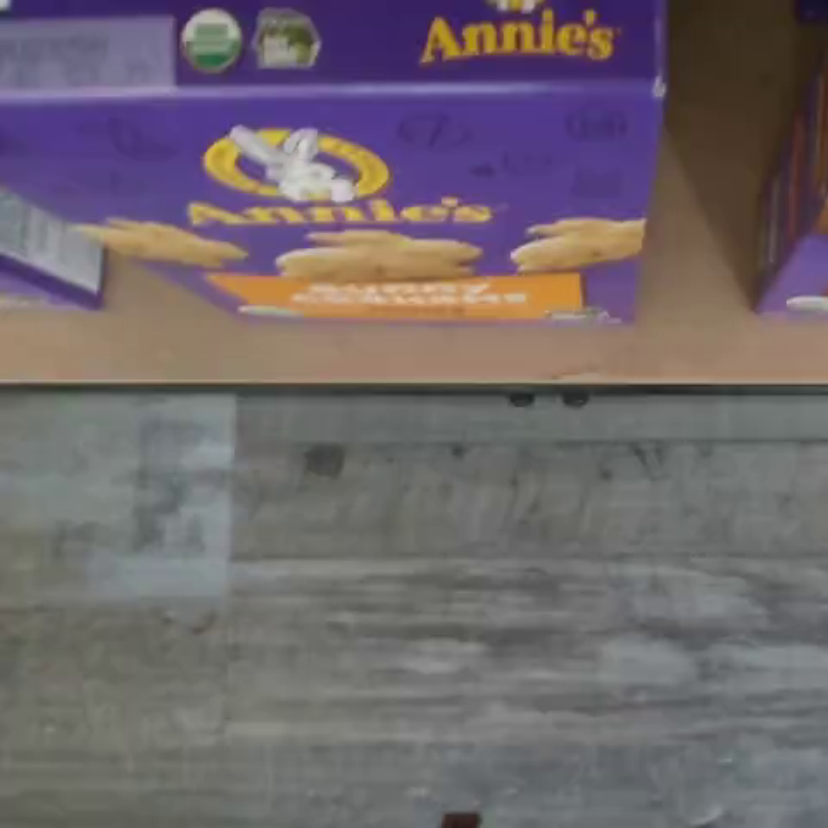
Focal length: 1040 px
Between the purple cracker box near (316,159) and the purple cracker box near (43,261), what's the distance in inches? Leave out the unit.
7.2

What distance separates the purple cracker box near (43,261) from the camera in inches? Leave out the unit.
13.1

